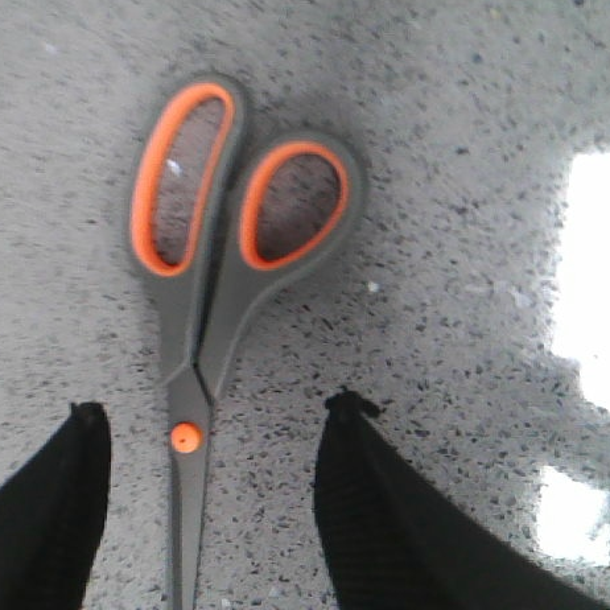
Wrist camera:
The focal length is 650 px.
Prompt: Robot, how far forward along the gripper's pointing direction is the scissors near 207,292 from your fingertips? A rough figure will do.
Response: 10 cm

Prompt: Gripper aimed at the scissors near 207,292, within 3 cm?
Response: Yes

